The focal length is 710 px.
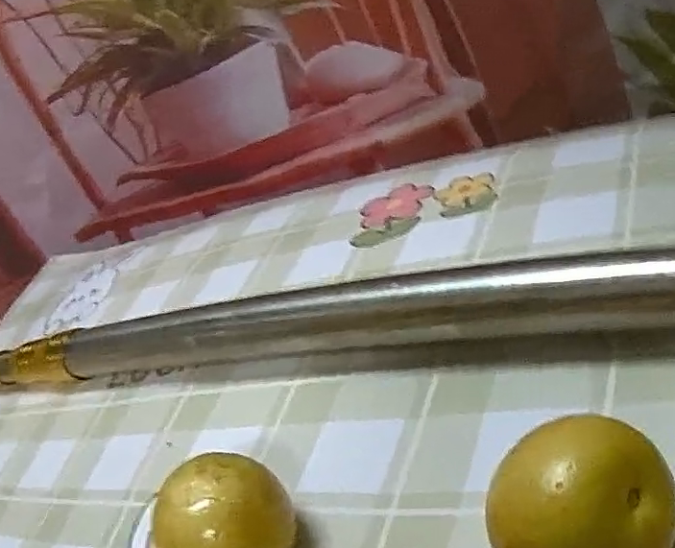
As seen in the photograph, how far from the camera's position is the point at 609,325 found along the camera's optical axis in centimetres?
23.3

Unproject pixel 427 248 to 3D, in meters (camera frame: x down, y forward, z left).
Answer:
(-0.013, 0.346, -0.043)

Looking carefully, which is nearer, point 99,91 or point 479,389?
point 479,389

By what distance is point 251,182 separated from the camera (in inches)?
28.97

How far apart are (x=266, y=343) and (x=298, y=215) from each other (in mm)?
147

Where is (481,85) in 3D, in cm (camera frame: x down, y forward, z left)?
(-16.8, 61.0, -12.0)

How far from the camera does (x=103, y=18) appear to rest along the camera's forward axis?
0.647 meters

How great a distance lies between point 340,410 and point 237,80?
0.457 metres

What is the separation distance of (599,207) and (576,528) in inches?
7.70

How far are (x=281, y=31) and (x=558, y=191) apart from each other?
0.368 metres

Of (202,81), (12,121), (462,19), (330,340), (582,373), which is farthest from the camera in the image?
(12,121)

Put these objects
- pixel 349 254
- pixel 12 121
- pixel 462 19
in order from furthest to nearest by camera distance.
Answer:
pixel 12 121 → pixel 462 19 → pixel 349 254

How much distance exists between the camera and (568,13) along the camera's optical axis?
54.4 cm

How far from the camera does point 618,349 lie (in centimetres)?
23.8

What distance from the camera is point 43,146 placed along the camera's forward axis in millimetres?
767

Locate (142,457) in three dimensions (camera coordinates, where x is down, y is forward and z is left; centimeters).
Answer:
(8.4, 33.2, 9.6)

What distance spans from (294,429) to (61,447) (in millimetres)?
171

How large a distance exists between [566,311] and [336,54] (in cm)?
44.3

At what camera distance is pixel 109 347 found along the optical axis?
39.1cm

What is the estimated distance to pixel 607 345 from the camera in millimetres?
242

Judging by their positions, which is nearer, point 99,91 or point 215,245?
point 215,245

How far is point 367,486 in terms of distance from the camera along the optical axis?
0.246 metres

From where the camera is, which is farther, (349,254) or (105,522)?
(349,254)
